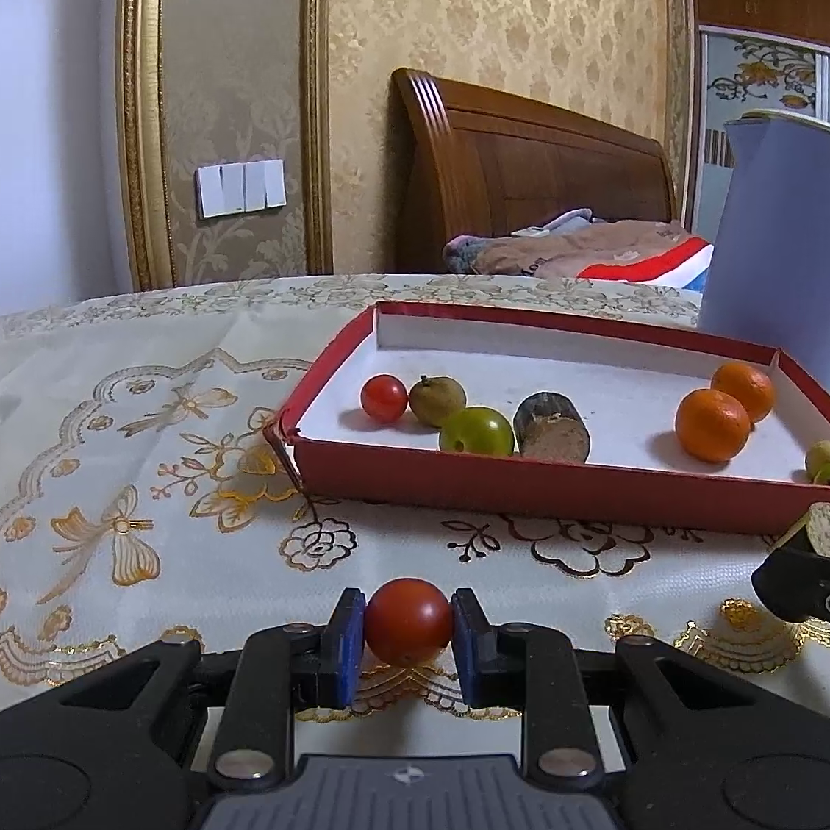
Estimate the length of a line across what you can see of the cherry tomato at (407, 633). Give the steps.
Actual size ≈ 2.4 cm
Edges: (405, 669), (411, 578)
Apparent size = √((411 − 405)² + (669 − 578)²) = 91 px
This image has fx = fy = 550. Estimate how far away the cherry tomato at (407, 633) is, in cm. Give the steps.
Distance from the camera = focal length × actual size / apparent size = 550 × 2.4 / 91 = 14.5 cm
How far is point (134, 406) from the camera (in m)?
0.33
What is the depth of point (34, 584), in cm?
19.4
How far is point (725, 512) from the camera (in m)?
0.22
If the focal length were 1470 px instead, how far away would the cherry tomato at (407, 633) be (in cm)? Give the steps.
Distance from the camera = focal length × actual size / apparent size = 1470 × 2.4 / 91 = 38.8 cm
